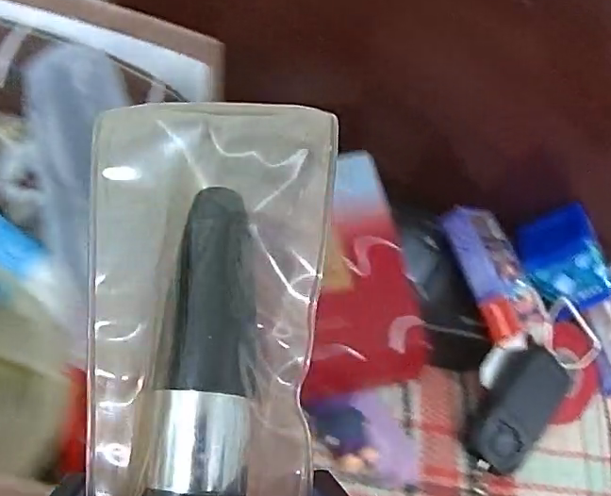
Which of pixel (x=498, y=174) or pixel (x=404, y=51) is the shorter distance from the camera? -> pixel (x=404, y=51)
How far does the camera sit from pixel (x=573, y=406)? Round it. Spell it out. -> forty-eight centimetres
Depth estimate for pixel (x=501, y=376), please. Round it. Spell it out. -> forty-five centimetres
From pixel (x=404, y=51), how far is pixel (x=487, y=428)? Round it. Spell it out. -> twenty-four centimetres
